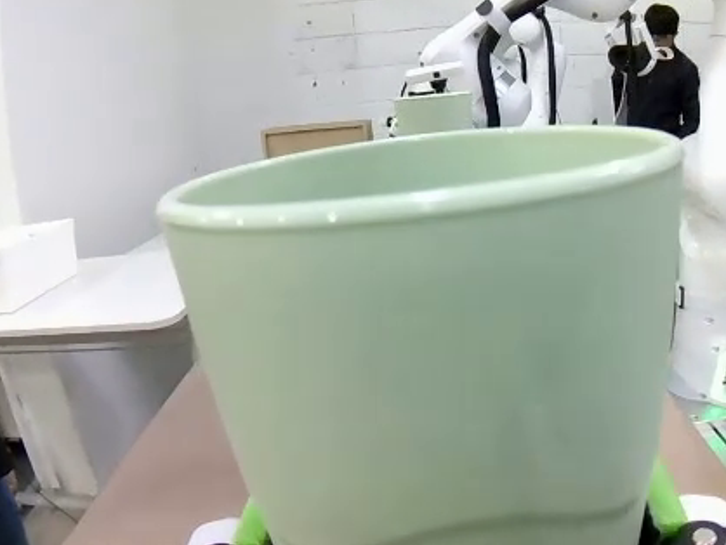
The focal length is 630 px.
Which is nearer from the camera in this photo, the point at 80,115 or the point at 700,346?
the point at 700,346

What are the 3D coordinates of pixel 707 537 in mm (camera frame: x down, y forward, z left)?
(43, 85, -55)

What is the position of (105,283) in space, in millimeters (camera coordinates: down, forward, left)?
(27, 1424, 618)

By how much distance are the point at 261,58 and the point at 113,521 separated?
3348 millimetres

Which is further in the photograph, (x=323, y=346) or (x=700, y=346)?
(x=700, y=346)

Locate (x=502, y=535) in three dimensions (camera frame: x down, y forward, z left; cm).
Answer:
(3.3, 7.3, -1.7)

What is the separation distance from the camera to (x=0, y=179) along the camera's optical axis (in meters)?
1.698

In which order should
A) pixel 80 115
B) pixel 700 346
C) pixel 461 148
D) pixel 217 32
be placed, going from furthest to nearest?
pixel 217 32
pixel 80 115
pixel 700 346
pixel 461 148

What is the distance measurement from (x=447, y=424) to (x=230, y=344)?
2.7 centimetres

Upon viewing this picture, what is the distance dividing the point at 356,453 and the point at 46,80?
2226 mm

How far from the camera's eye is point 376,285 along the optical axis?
6.1cm

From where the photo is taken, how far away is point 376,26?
3465 millimetres

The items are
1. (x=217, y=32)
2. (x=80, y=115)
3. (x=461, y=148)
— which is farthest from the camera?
(x=217, y=32)

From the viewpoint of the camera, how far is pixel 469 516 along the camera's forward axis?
2.81 inches

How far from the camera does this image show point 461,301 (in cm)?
6.1

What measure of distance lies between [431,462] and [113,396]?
242.4 centimetres

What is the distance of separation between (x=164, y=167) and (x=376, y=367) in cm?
316.0

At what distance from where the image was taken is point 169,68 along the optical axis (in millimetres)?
3137

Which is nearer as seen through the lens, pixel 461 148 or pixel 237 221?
pixel 237 221

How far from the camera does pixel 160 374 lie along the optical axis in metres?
2.699

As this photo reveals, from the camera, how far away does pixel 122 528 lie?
51.1 cm

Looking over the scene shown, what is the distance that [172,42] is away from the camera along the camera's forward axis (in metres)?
3.218

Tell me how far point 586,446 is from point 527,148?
0.068m
